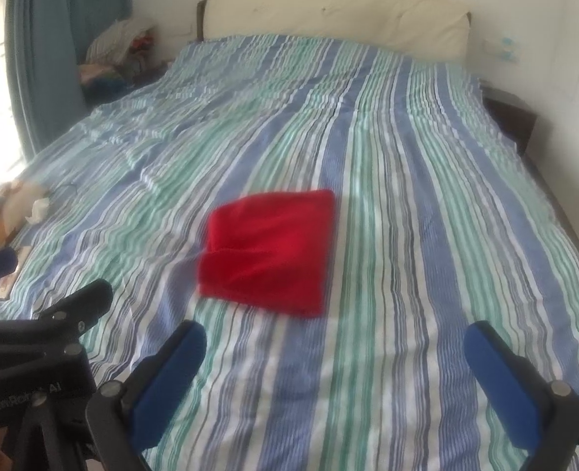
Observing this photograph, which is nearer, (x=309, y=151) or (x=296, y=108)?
(x=309, y=151)

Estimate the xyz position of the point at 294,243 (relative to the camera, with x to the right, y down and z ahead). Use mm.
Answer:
(8, 11, 451)

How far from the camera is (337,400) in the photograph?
314 millimetres

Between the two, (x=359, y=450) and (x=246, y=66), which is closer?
(x=359, y=450)

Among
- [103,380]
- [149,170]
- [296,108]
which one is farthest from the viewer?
[296,108]

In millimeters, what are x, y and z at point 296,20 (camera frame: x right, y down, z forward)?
(-8, -1234, 1428)

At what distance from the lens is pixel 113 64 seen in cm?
167.5

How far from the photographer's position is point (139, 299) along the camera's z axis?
0.428m

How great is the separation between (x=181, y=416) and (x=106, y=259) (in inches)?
12.79

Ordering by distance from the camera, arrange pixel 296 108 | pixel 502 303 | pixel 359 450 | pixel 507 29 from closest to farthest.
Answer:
1. pixel 359 450
2. pixel 502 303
3. pixel 296 108
4. pixel 507 29

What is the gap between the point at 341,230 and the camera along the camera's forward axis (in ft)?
1.689

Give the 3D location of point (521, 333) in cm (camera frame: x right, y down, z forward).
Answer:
(33.0, 14.6, 32.7)

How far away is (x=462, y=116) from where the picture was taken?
0.928 metres

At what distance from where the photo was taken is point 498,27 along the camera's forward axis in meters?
1.191

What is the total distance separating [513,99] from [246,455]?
200.7 cm

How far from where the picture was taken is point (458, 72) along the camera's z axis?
1.240 metres

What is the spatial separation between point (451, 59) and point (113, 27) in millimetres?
2311

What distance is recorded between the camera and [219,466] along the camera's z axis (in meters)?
0.253

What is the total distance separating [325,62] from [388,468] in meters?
1.561

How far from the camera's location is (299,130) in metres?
0.839

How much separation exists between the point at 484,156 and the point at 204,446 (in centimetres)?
88.9

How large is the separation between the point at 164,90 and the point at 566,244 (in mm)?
1673

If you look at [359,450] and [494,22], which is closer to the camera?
[359,450]
